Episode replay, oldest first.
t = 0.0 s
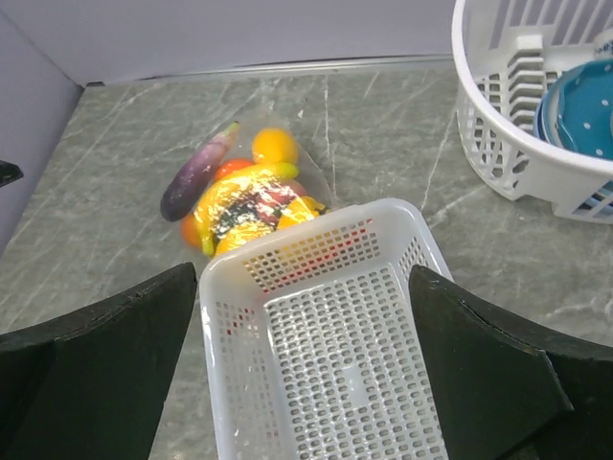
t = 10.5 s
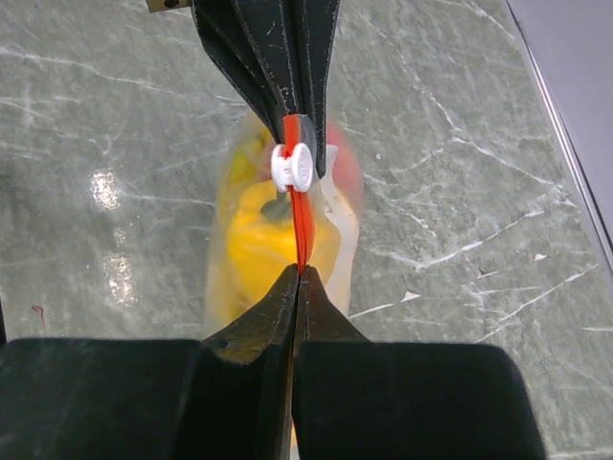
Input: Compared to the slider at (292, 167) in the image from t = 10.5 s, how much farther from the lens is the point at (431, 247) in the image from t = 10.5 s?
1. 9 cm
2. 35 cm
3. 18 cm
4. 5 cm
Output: 2.
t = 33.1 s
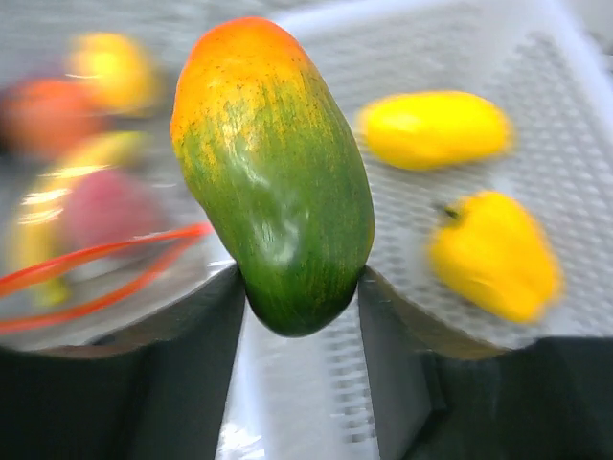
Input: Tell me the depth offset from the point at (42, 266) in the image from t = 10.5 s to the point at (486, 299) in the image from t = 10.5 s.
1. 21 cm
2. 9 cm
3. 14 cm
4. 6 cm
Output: 2.
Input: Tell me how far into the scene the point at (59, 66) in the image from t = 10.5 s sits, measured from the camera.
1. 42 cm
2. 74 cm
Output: 1.
